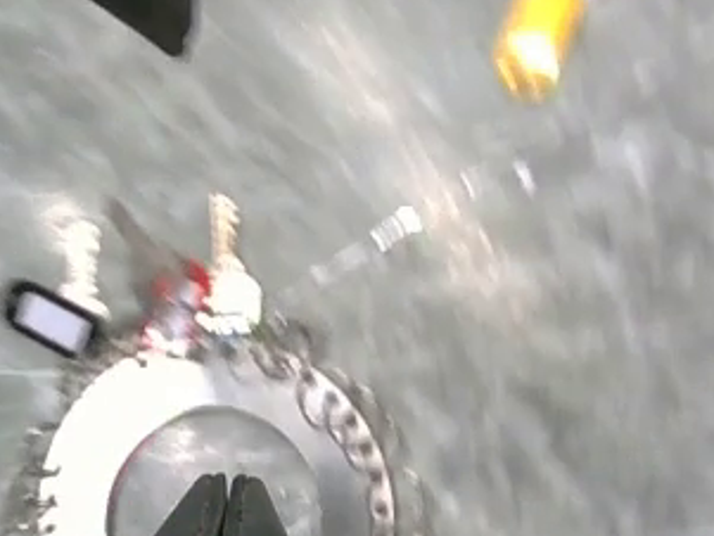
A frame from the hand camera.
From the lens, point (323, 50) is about 38.7 cm away.
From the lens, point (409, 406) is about 35.0 cm away.
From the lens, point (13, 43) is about 40.8 cm away.
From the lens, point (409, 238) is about 36.5 cm away.
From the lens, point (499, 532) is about 33.5 cm away.
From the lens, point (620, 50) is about 37.1 cm away.
